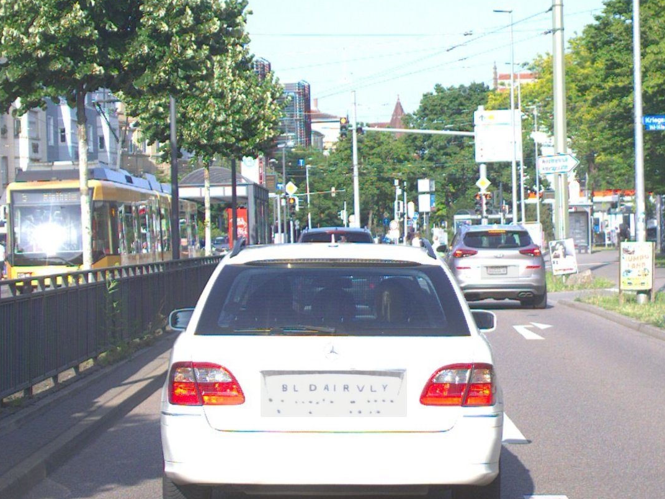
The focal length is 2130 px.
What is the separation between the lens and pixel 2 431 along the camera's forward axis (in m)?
14.3

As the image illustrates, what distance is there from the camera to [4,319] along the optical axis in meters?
15.0

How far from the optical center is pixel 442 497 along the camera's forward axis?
32.9ft

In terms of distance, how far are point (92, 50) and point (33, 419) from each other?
1006 cm

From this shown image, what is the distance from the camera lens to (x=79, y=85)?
24.8 m

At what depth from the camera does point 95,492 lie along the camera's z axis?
12.7 m

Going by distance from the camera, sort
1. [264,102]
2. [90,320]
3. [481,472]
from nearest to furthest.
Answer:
1. [481,472]
2. [90,320]
3. [264,102]

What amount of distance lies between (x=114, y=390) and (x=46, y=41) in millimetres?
6620

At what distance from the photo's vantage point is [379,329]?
1025cm

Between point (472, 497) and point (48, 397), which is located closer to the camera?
point (472, 497)

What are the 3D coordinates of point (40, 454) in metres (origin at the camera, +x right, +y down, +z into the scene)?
(-1.88, 1.30, 13.68)

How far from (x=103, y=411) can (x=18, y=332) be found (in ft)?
4.57

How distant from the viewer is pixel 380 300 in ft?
33.5

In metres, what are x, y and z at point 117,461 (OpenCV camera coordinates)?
(-1.44, 1.41, 14.28)

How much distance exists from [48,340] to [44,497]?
463 centimetres

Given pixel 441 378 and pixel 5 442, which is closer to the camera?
pixel 441 378

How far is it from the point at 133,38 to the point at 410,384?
15671 millimetres

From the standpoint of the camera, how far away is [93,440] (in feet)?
48.3

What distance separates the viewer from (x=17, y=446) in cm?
1400

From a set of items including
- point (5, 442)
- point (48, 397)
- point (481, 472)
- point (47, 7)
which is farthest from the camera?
point (47, 7)

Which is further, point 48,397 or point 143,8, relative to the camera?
point 143,8

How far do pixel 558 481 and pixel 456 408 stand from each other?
330 cm

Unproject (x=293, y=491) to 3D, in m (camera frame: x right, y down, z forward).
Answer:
(-0.18, 1.13, 10.00)
